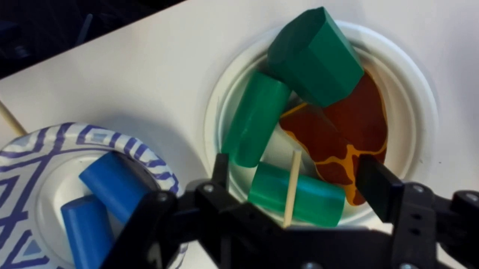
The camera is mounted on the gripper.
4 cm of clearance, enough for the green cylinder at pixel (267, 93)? yes
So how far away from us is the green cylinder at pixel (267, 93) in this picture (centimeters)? 17.4 cm
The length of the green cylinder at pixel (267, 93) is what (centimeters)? 6.1 cm
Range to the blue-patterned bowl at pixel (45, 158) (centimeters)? 20.1 cm
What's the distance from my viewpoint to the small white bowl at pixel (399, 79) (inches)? 6.9 in
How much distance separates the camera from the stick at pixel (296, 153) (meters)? 0.185 m
